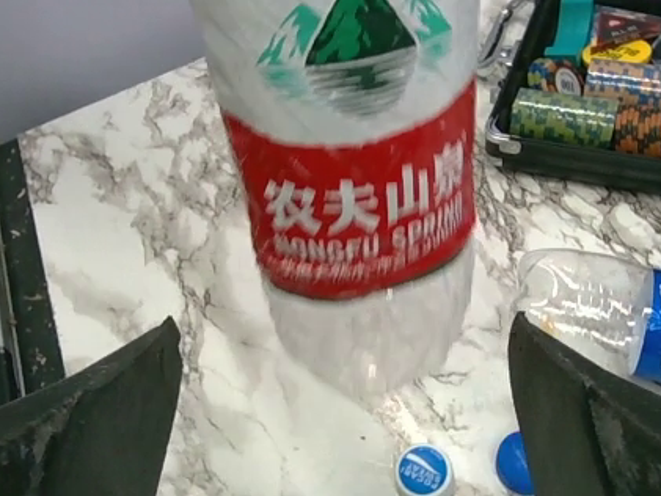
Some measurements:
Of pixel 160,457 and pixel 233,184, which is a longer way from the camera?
pixel 233,184
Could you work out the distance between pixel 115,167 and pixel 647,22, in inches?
17.6
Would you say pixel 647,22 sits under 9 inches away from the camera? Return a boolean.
false
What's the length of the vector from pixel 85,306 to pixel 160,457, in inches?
12.8
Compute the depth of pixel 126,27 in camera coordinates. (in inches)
23.3
